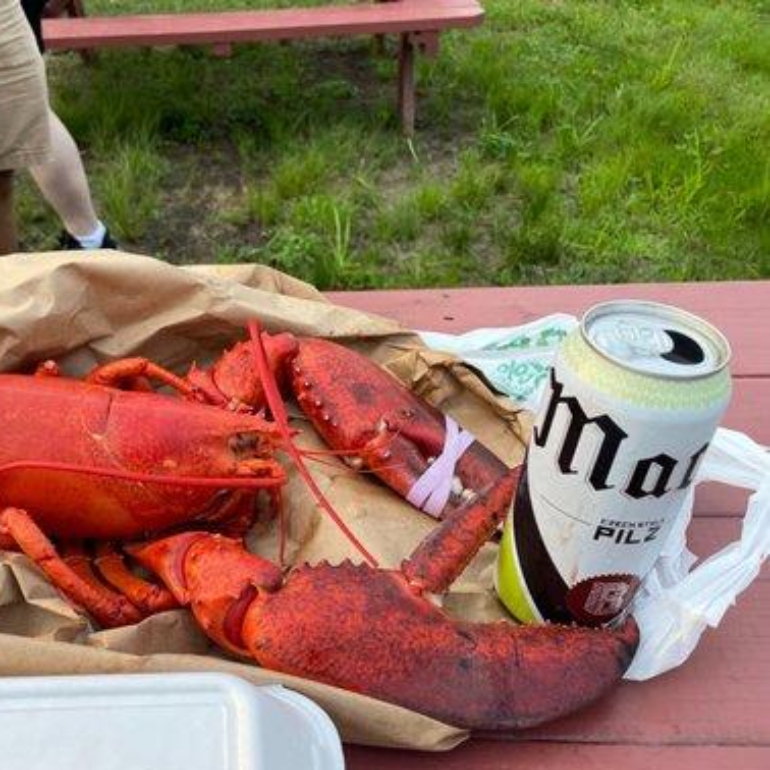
Of the cooked red lobster and the beer can, the one nearer the lens is the beer can.
The estimated width of the beer can is 2.6 inches.
The physical length of the beer can comes to roughly 5.4 inches.
